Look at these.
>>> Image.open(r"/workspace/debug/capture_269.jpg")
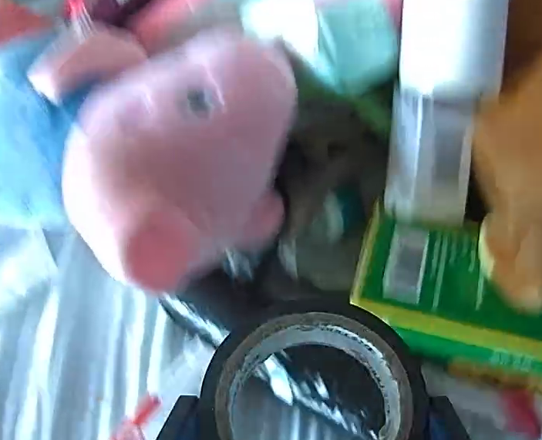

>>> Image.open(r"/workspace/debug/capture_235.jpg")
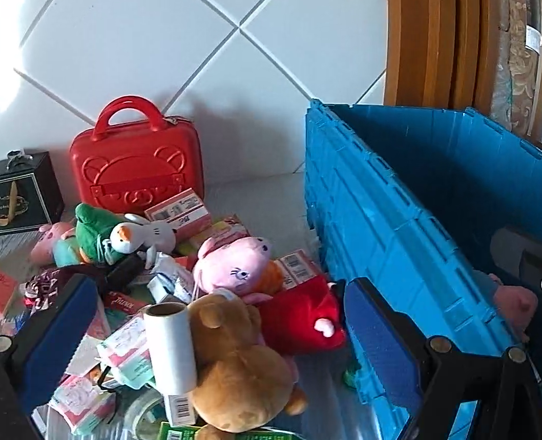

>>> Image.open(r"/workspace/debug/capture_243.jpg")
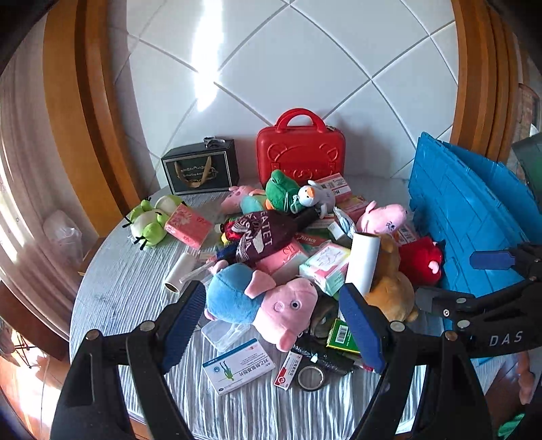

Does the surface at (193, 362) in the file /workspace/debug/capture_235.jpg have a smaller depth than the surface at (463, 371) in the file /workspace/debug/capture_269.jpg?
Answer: Nope.
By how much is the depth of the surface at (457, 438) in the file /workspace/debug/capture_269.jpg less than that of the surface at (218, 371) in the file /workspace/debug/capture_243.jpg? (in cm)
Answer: 22.4 cm.
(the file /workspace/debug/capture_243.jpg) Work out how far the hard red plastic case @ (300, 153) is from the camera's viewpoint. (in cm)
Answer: 62.5 cm.
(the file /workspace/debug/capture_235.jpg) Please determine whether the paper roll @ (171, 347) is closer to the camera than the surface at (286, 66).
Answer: Yep.
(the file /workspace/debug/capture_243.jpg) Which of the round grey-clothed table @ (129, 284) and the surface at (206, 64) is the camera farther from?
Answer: The surface at (206, 64).
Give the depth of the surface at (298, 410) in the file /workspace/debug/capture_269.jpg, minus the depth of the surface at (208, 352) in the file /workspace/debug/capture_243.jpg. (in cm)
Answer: -17.3 cm.
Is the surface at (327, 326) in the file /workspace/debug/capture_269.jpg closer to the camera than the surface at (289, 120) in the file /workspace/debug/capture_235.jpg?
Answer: Yep.
